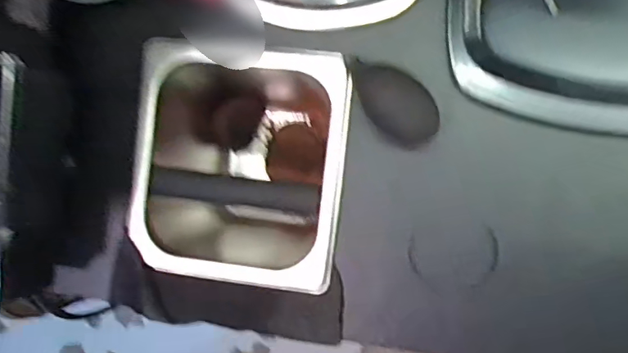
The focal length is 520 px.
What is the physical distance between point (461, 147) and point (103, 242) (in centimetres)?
29.4

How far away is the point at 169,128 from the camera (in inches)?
17.42

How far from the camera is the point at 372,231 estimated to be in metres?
0.386

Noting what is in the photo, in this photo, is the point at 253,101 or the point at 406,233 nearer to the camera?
the point at 406,233

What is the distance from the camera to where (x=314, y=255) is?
38.8cm

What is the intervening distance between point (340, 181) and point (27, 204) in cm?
22.5

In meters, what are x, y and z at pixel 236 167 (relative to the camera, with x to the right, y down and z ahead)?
(-0.081, -0.009, 0.546)

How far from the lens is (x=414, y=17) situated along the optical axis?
369mm

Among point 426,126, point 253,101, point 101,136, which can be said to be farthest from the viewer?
point 253,101

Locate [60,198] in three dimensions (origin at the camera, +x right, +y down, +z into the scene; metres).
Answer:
(-0.188, 0.016, 0.387)

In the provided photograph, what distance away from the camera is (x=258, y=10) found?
38.0cm

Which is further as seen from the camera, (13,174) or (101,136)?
(101,136)

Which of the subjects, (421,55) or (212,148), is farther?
(212,148)

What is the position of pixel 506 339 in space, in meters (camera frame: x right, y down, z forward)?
(0.133, 0.113, 0.361)

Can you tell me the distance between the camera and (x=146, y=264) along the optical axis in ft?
1.335

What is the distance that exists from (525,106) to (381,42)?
111 millimetres

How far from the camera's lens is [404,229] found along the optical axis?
0.382 m

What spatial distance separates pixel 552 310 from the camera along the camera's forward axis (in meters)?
0.363

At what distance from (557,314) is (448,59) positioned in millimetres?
194

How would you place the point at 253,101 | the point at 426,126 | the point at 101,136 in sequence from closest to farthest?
1. the point at 426,126
2. the point at 101,136
3. the point at 253,101

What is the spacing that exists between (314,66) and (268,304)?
17.9cm

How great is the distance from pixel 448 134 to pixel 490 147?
0.105 ft

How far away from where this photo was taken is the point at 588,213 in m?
0.366
